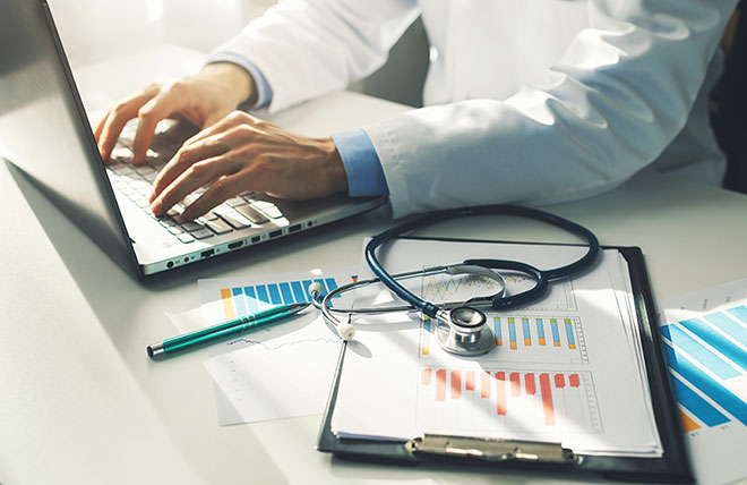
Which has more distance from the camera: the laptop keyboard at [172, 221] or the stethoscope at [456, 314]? I think the laptop keyboard.
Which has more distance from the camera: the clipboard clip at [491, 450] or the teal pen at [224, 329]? I think the teal pen.
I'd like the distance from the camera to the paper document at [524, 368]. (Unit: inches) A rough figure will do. That's 30 inches.
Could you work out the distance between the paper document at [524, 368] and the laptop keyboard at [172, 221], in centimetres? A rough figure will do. It's about 35 centimetres.
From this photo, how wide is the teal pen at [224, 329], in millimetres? 10 millimetres or so.
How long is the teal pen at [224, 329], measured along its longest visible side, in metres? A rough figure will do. Roughly 0.13 metres.
